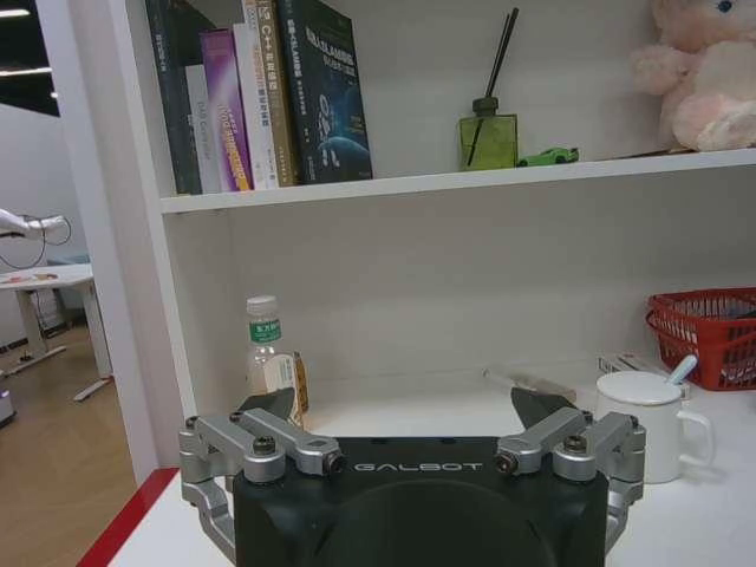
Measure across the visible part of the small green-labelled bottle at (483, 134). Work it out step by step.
True size ~ 8.8 cm
Opposite edges: (460, 134), (516, 134)
Size in pixels = 516 - 460 = 56 px
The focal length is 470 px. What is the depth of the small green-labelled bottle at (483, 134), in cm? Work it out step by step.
Distance from the camera = focal length * true size / size in pixels = 470 * 8.8 / 56 = 73.9 cm
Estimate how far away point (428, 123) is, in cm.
77.0
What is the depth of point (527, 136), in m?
0.77
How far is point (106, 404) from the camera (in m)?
2.77
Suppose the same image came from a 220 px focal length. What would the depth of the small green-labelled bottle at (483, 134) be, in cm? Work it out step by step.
Distance from the camera = focal length * true size / size in pixels = 220 * 8.8 / 56 = 34.6 cm
